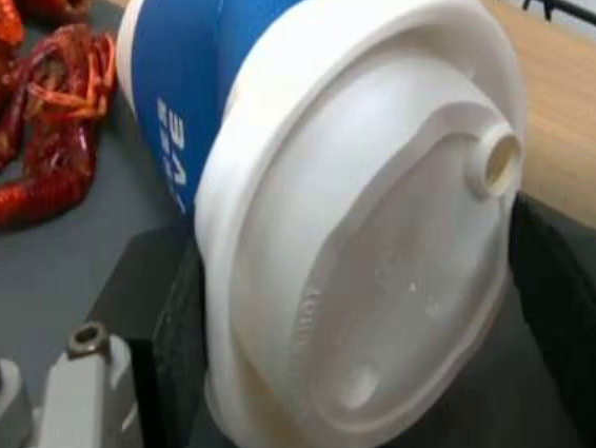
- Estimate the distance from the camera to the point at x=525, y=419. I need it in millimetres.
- roughly 146 mm
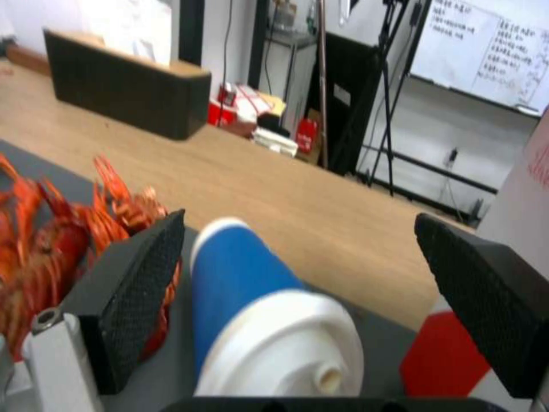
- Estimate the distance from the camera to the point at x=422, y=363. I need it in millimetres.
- roughly 183 mm
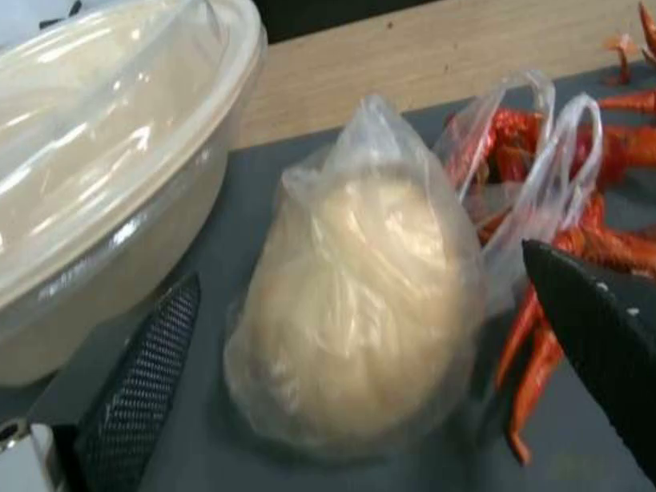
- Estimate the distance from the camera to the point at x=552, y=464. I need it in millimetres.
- roughly 130 mm
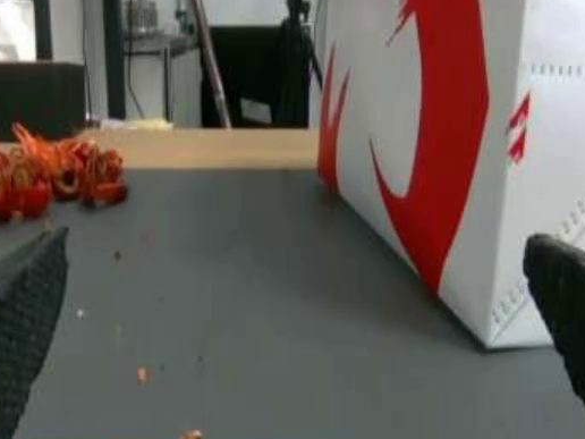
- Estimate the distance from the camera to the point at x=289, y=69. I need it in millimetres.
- roughly 2379 mm
